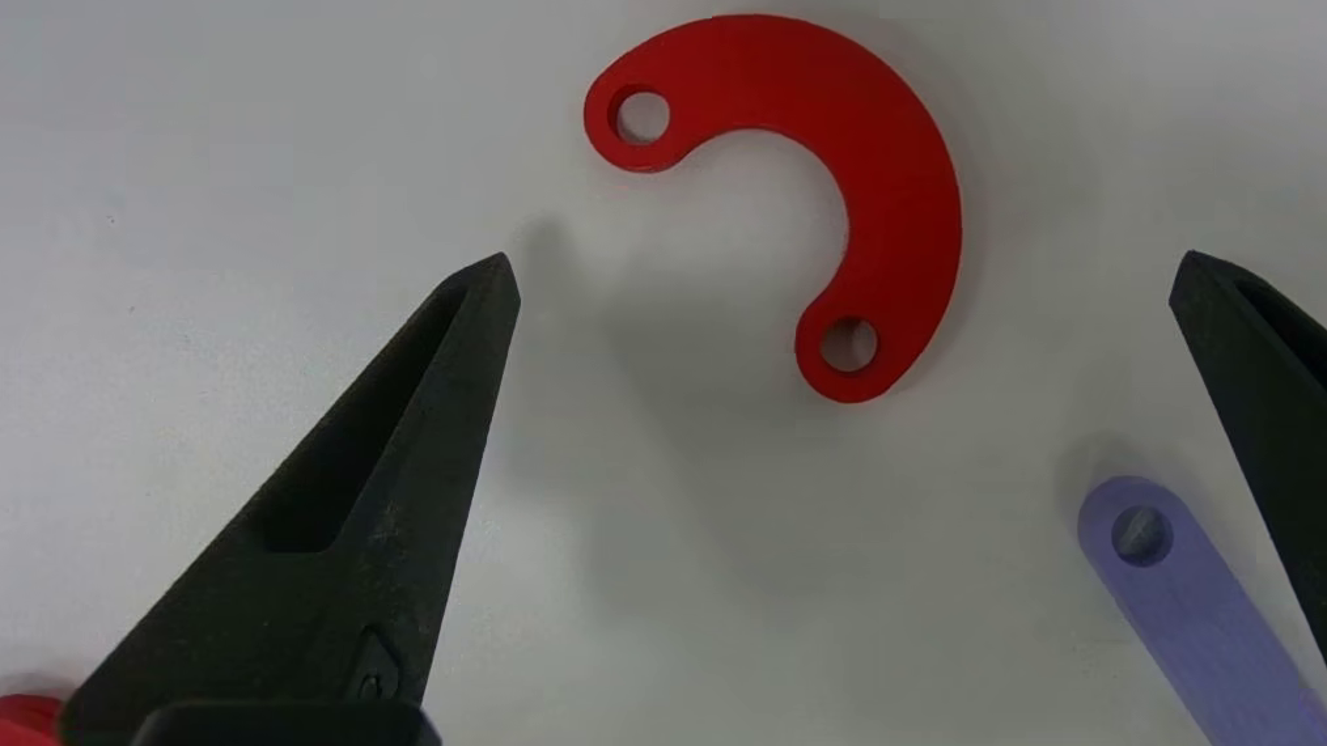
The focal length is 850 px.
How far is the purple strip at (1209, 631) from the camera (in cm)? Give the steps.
Actual size ≈ 1.9 cm
Edges: (1159, 666), (1252, 602)
Size in pixels = √((1252 − 1159)² + (666 − 602)²) = 113 px
Distance = focal length × actual size / size in pixels = 850 × 1.9 / 113 = 14.3 cm
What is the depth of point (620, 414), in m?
0.144
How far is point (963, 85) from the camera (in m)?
0.146
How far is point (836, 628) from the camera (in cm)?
14.4
